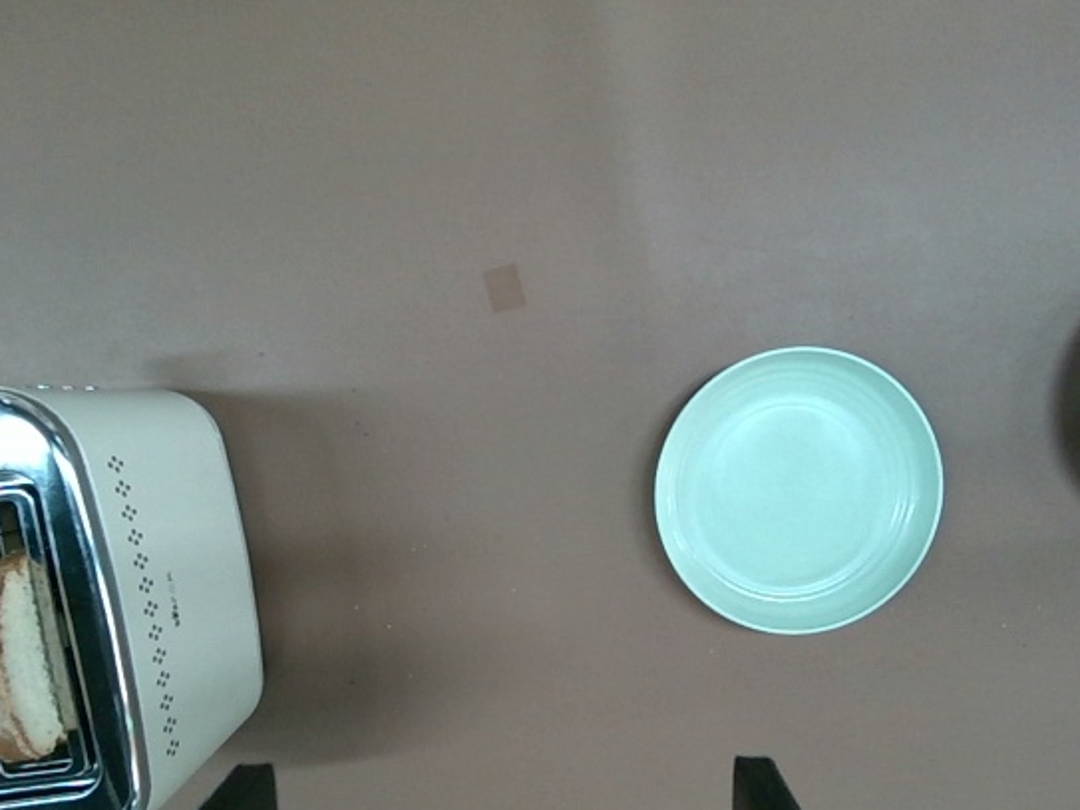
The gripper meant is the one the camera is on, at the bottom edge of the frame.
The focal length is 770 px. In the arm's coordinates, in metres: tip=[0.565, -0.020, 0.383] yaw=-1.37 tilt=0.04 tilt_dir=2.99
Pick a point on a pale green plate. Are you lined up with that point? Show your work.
Pale green plate: pixel (798, 486)
Spot straight below the gripper: (553, 501)
Gap right in the picture: about 0.173 m
Gap up in the picture: about 0.009 m
Picture right, in the arm's axes = (cos(yaw), sin(yaw)) = (cos(-1.37), sin(-1.37)) = (0.199, -0.980)
Picture up, in the arm's axes = (-sin(yaw), cos(yaw)) = (0.980, 0.199)
Move = gap right * picture right + gap up * picture up = 0.173 * (0.199, -0.980) + 0.009 * (0.980, 0.199) = (0.043, -0.168) m
Goal = tip + move = (0.565, -0.020) + (0.043, -0.168) = (0.608, -0.188) m
Distance to move = sqrt(0.043^2 + (-0.168)^2) = 0.173 m
Lined up (within 0.02 m)? 0.173 >= 0.02, so no
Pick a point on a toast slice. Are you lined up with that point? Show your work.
Toast slice: pixel (16, 667)
Spot straight below the gripper: (553, 501)
Gap right in the picture: about -0.245 m
Gap up in the picture: about -0.043 m
Picture right, in the arm's axes = (cos(yaw), sin(yaw)) = (cos(-1.37), sin(-1.37)) = (0.199, -0.980)
Picture up, in the arm's axes = (-sin(yaw), cos(yaw)) = (0.980, 0.199)
Move = gap right * picture right + gap up * picture up = -0.245 * (0.199, -0.980) + (-0.043) * (0.980, 0.199) = (-0.091, 0.232) m
Goal = tip + move = (0.565, -0.020) + (-0.091, 0.232) = (0.474, 0.212) m
Distance to move = sqrt((-0.091)^2 + 0.232^2) = 0.249 m
Lined up (within 0.02 m)? 0.249 >= 0.02, so no
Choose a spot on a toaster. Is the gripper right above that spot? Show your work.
Toaster: pixel (104, 482)
Spot straight below the gripper: (553, 501)
Gap right in the picture: about -0.225 m
Gap up in the picture: about 0.038 m
Picture right, in the arm's axes = (cos(yaw), sin(yaw)) = (cos(-1.37), sin(-1.37)) = (0.199, -0.980)
Picture up, in the arm's axes = (-sin(yaw), cos(yaw)) = (0.980, 0.199)
Move = gap right * picture right + gap up * picture up = -0.225 * (0.199, -0.980) + 0.038 * (0.980, 0.199) = (-0.008, 0.228) m
Goal = tip + move = (0.565, -0.020) + (-0.008, 0.228) = (0.557, 0.208) m
Distance to move = sqrt((-0.008)^2 + 0.228^2) = 0.228 m
Lined up (within 0.02 m)? 0.228 >= 0.02, so no
